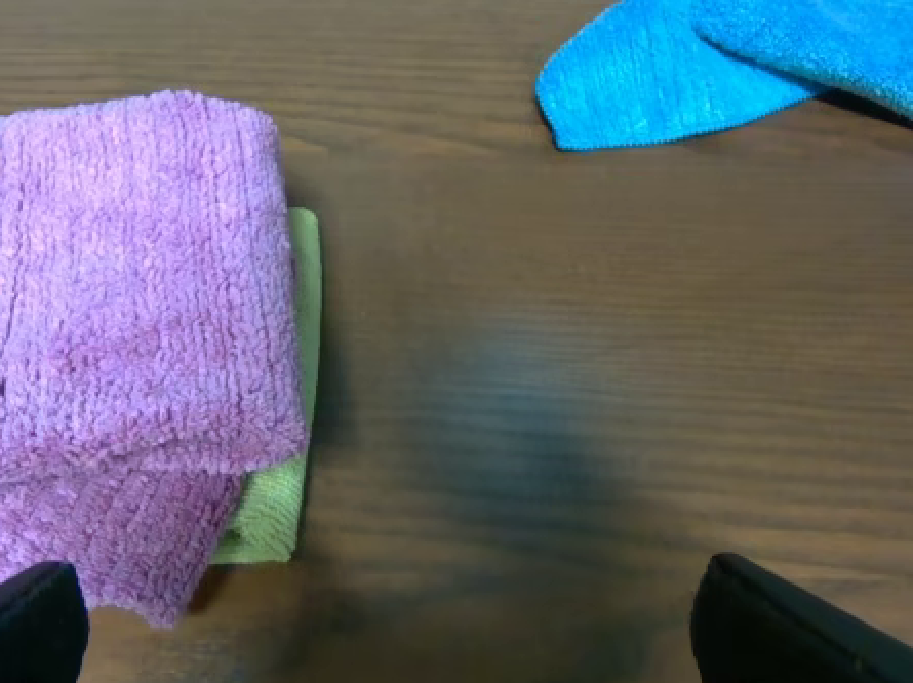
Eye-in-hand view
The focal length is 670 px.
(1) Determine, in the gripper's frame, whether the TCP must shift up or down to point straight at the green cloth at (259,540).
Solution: down
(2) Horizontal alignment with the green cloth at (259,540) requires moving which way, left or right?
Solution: left
